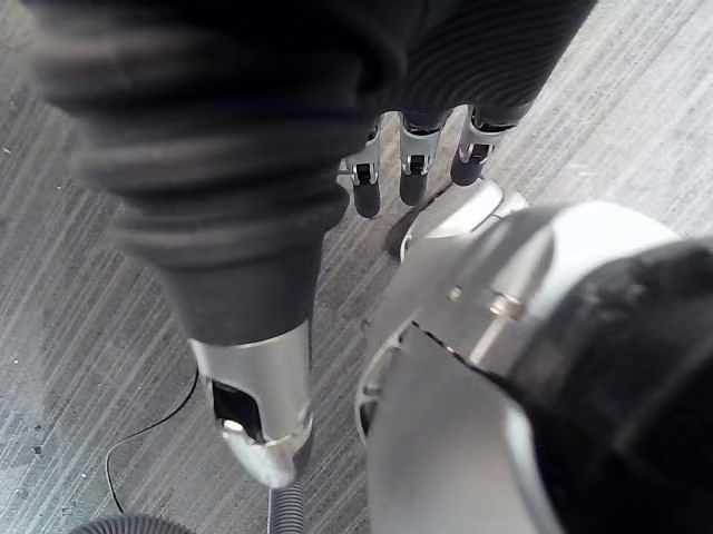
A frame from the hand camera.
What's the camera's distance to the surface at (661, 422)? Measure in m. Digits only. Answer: 0.070
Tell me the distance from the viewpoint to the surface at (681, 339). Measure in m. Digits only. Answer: 0.075
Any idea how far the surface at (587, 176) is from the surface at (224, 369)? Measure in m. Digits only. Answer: 0.654
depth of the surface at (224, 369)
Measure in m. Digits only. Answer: 0.061
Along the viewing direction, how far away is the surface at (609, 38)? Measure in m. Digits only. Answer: 0.522
